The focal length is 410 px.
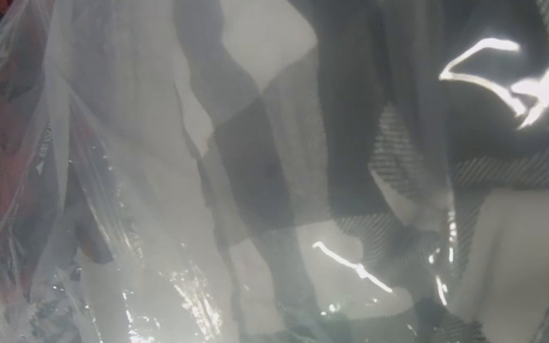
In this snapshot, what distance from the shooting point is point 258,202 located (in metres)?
0.144

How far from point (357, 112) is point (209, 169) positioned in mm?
73

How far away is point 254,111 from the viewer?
0.140 m

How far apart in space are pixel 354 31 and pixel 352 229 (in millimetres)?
50

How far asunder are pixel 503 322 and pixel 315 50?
0.272 feet

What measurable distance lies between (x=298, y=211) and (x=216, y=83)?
0.054m

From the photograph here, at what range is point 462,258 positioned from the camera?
9.4cm

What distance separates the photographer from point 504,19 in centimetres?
7.2

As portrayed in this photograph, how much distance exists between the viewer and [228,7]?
14.6 cm

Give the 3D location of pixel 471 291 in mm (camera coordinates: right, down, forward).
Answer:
(49, 28, 92)

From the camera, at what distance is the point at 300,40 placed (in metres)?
0.121

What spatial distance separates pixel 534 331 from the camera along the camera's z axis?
81 mm

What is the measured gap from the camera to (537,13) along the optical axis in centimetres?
6.8

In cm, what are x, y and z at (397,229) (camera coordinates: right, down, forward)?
(3.4, 1.5, 10.7)

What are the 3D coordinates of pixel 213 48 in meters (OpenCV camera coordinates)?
(-0.019, -0.039, 0.154)

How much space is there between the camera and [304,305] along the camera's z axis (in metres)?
0.132
